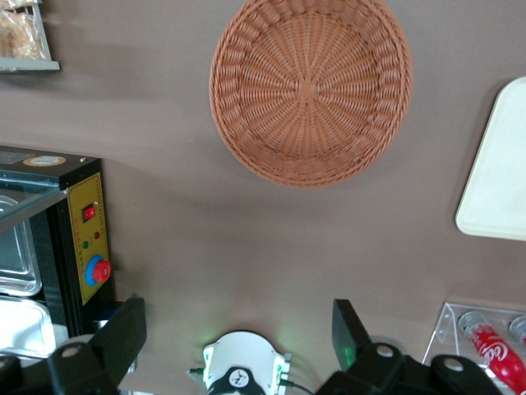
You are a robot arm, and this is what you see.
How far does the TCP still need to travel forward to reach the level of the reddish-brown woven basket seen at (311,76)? 36.8 cm
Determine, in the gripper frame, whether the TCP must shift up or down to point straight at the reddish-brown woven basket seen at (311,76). up
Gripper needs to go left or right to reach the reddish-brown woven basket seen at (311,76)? right
